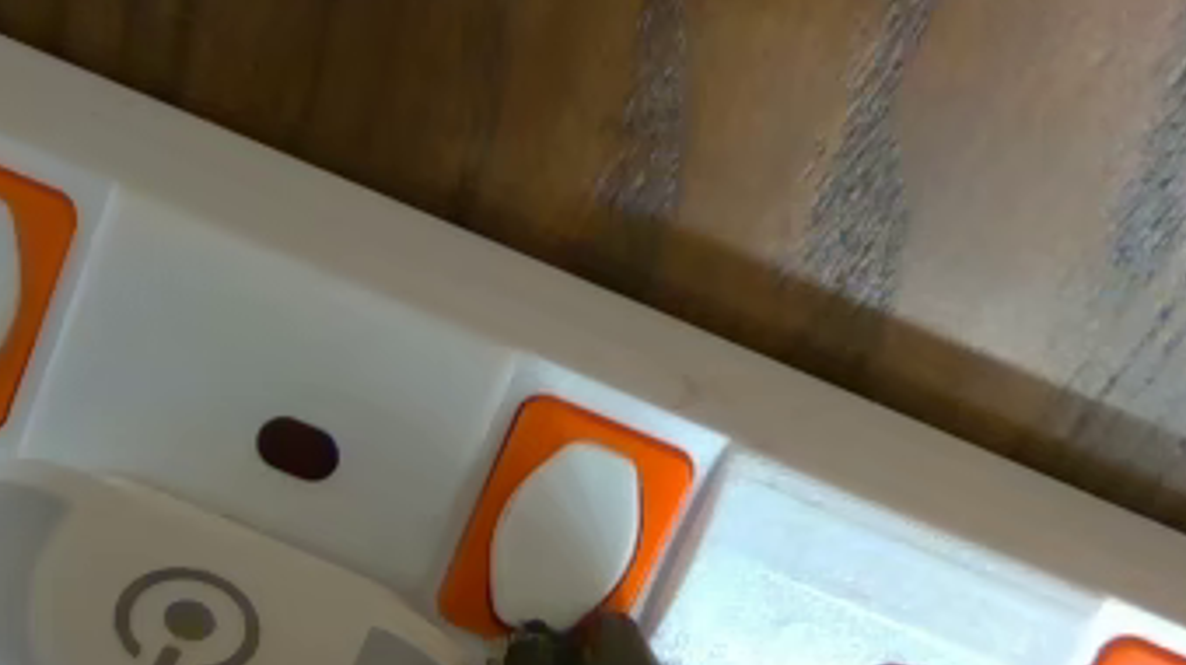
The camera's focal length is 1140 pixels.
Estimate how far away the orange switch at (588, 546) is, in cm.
9.2
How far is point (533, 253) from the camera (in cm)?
10.6
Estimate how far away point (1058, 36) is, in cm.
9.0
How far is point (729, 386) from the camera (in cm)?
9.9
